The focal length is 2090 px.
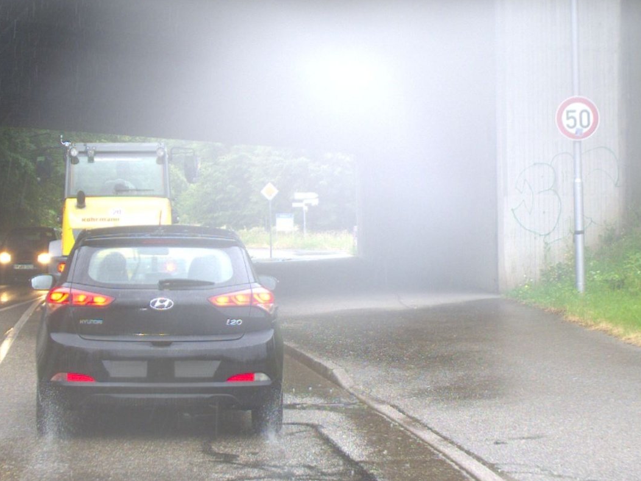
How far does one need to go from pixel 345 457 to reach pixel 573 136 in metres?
15.4

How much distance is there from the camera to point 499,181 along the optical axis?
3711cm

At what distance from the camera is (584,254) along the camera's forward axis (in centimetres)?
3497

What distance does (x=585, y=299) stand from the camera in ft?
91.8

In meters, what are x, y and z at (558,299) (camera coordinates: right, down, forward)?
(3.32, 0.82, 29.29)

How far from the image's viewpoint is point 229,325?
45.3ft

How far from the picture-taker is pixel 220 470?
13670 millimetres

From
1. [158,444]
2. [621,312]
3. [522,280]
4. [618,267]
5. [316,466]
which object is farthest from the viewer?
[522,280]

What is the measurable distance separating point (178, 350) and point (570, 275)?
70.7 ft

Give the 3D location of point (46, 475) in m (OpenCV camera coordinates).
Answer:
(-1.63, 1.38, 12.34)

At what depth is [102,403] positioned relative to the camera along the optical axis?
44.9 ft

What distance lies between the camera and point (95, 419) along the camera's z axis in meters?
13.7

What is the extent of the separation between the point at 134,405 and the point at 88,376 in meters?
0.37

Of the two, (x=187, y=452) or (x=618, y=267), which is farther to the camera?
(x=618, y=267)

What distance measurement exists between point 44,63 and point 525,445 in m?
47.4

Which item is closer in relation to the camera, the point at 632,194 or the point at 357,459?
the point at 357,459

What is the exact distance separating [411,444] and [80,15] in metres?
37.6

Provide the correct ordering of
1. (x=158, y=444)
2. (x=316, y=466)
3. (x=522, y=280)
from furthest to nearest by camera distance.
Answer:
(x=522, y=280) > (x=158, y=444) > (x=316, y=466)

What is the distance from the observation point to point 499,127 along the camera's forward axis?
36870mm

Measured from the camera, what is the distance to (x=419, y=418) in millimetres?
15688

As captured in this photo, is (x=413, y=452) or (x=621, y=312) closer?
(x=413, y=452)

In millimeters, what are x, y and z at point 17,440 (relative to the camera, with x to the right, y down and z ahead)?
(-2050, 1343, 14058)

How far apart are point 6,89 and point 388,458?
5339 cm
